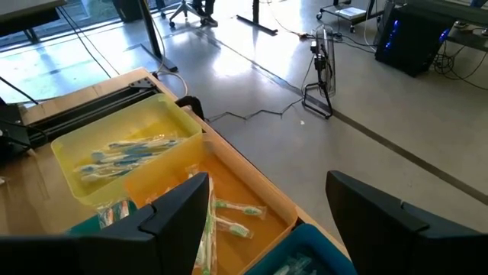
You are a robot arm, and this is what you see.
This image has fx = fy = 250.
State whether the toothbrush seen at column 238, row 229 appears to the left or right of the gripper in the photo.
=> left
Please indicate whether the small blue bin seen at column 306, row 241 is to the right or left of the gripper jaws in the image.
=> right
